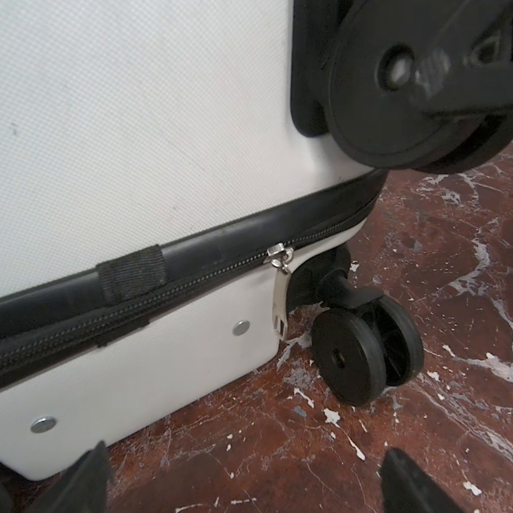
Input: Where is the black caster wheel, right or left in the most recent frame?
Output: right
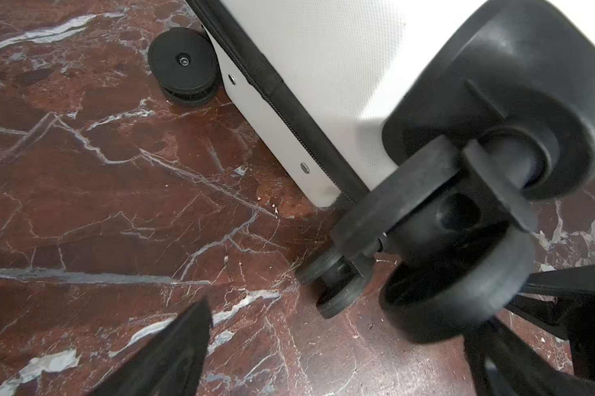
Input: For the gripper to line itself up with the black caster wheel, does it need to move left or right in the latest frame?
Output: left
